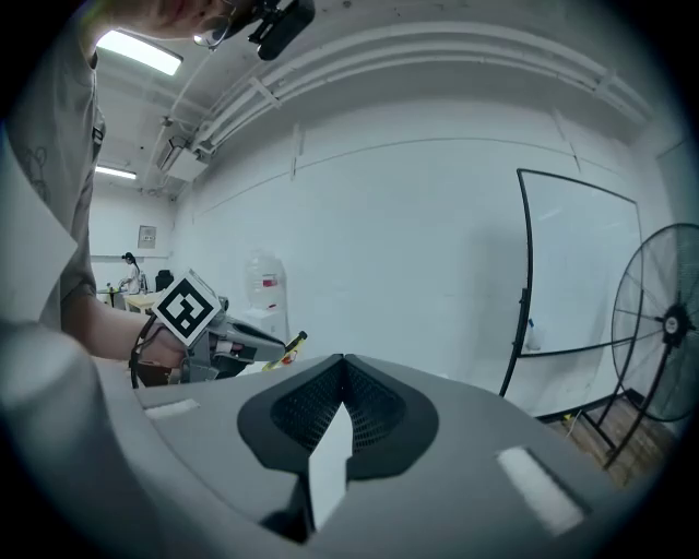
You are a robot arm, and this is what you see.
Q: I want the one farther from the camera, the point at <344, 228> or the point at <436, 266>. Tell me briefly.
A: the point at <344, 228>
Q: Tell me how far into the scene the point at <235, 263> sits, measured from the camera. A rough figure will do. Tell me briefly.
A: Close to 1724 millimeters.
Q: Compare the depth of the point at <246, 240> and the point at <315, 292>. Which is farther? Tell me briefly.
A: The point at <246, 240> is deeper.
